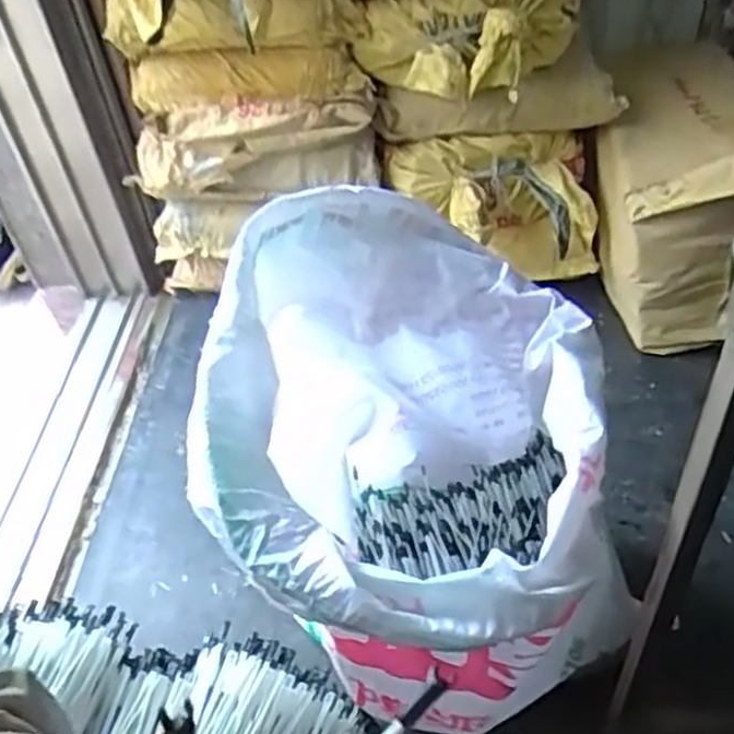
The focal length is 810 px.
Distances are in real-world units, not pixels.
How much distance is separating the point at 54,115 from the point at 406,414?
93.5cm

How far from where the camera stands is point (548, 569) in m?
0.596

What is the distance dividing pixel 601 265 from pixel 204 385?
1164 mm

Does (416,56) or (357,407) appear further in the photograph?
(416,56)

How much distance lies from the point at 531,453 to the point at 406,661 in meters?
0.406

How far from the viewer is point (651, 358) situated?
1.559 metres

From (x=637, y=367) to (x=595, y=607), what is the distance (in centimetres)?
66.4

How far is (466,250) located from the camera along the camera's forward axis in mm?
779

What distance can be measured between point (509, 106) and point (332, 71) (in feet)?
1.082

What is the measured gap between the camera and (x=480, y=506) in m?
1.143

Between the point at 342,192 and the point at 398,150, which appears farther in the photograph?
the point at 398,150

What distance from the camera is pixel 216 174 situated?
62.55 inches

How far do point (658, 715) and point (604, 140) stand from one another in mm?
1047

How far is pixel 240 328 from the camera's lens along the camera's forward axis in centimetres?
64.7

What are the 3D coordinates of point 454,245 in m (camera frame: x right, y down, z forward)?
(0.085, -0.115, 0.785)

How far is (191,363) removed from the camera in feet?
5.521

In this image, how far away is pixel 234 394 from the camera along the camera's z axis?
2.101 feet

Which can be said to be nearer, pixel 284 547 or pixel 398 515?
pixel 284 547

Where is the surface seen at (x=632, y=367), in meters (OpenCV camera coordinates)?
(0.515, 0.001, 1.544)

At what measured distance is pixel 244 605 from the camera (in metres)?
1.204

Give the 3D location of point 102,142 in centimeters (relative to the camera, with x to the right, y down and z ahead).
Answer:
(-50.8, -42.7, 164.8)

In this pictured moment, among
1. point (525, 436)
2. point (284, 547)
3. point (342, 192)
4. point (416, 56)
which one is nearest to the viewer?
point (284, 547)

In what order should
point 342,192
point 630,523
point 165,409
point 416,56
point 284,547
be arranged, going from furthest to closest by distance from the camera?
point 165,409, point 416,56, point 630,523, point 342,192, point 284,547
